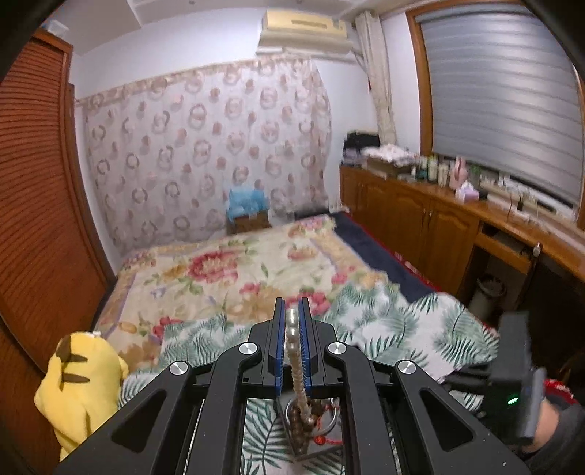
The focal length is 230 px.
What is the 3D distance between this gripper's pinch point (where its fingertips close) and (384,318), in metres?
0.317

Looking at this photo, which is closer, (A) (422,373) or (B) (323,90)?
(A) (422,373)

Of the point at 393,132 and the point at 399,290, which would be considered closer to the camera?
the point at 399,290

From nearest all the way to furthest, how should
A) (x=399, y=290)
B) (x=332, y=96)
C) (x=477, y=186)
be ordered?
(x=399, y=290)
(x=477, y=186)
(x=332, y=96)

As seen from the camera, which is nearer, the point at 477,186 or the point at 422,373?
the point at 422,373

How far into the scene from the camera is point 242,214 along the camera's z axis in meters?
1.881

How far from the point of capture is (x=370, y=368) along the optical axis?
6.8 centimetres

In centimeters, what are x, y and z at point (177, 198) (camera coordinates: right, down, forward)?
(-102.1, -44.2, 177.5)

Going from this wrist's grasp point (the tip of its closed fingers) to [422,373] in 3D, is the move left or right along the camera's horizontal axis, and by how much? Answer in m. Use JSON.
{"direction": "right", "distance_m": 0.046}

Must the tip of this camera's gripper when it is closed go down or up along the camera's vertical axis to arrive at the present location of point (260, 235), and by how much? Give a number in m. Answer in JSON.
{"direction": "up", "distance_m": 0.118}

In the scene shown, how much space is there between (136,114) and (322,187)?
1.920 meters

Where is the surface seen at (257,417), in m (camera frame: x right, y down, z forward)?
(-0.048, 0.233, 0.243)

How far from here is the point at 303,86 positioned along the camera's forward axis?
1681 millimetres

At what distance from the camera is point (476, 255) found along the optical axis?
1.042 m

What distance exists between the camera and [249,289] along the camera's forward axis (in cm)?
92.1

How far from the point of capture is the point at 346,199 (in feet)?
7.386

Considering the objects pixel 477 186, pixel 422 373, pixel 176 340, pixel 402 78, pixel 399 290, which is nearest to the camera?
pixel 422 373

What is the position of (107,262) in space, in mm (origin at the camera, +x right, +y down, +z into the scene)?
(-1795, 137, 1639)

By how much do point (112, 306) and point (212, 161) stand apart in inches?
56.82

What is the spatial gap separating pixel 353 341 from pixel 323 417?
0.141 m

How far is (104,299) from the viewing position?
2.709 ft

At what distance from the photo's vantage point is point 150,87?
1.241 m

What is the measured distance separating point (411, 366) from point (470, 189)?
1501mm

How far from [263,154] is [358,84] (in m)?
1.273

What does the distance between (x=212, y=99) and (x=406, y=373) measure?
207.8cm

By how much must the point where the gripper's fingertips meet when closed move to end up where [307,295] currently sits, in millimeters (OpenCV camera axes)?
(59, 148, 731)

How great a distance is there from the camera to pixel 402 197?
1486mm
